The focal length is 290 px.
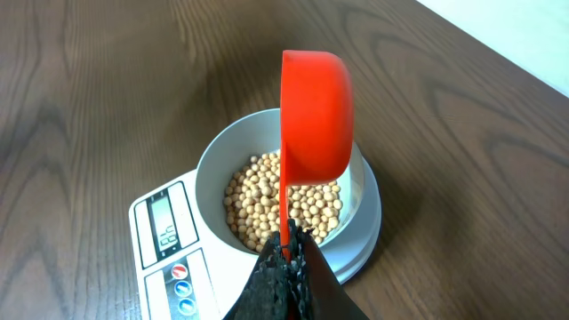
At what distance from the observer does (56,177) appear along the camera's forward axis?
1.106 ft

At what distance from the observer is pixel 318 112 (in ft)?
0.327

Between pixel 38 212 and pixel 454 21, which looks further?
pixel 454 21

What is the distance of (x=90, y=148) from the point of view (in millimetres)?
355

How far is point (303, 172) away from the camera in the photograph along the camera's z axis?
0.105 m

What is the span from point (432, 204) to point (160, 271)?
9.74 inches

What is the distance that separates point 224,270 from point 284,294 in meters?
0.182

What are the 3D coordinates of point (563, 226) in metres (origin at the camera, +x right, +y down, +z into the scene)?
(0.236, 0.057, 0.240)

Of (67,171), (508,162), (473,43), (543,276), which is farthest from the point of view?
(473,43)

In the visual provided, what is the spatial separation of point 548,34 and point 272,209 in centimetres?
34.5

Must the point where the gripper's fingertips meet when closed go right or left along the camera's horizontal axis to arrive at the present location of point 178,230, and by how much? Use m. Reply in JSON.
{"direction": "left", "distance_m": 0.093}

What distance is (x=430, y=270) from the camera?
0.765ft

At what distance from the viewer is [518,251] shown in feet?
0.765

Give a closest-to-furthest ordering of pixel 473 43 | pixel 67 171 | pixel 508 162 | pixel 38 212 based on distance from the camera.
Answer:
1. pixel 508 162
2. pixel 38 212
3. pixel 67 171
4. pixel 473 43

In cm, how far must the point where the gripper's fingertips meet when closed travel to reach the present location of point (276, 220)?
12.5

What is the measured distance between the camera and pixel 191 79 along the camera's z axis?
404 mm

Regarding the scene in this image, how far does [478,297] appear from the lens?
0.219 m

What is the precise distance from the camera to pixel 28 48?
0.511 meters

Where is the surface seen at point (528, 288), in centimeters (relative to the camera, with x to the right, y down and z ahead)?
(18.9, 9.9, 21.9)

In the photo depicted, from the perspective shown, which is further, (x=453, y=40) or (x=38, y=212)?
(x=453, y=40)

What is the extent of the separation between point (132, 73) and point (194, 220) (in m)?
0.291

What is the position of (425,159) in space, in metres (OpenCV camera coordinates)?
(0.145, 0.001, 0.289)

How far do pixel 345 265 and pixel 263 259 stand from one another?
5.68 inches

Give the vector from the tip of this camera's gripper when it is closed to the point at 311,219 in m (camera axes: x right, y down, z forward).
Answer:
(0.023, 0.011, 0.124)

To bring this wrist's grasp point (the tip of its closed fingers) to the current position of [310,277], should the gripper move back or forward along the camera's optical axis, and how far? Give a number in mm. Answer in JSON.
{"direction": "back", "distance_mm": 27}

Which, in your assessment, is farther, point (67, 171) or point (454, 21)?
point (454, 21)

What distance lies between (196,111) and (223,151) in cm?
15.8
